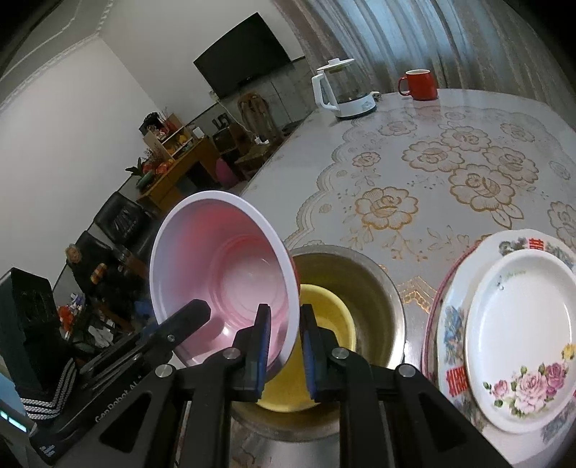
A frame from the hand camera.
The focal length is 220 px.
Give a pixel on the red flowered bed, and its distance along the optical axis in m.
This photo doesn't show any red flowered bed.
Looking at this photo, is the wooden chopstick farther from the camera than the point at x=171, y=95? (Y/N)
I can't find the wooden chopstick in this picture.
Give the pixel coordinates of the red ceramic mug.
x=419, y=84
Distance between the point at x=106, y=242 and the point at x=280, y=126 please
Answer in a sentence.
The vector from the point at x=106, y=242 to the point at x=280, y=126 has a length of 2.56 meters.
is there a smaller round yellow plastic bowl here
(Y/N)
Y
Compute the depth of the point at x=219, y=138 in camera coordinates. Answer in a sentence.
The depth of the point at x=219, y=138 is 2.38 meters.
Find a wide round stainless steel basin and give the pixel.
x=374, y=287
